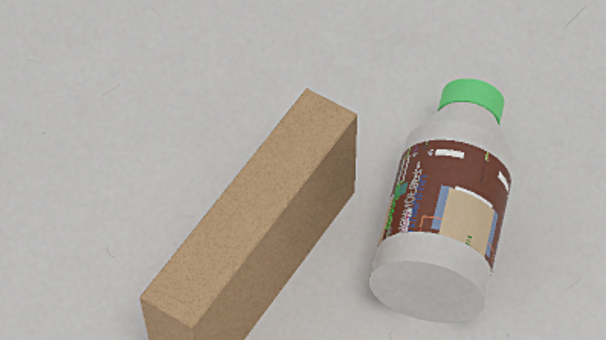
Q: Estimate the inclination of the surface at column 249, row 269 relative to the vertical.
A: Approx. 1 deg
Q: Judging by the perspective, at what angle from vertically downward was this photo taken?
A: Approx. 34 deg
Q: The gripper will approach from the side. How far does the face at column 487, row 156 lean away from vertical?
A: Approx. 58 deg
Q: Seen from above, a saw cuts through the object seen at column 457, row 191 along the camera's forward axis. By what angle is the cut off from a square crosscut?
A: Approx. 76 deg
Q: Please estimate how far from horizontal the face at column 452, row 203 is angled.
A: Approx. 7 deg
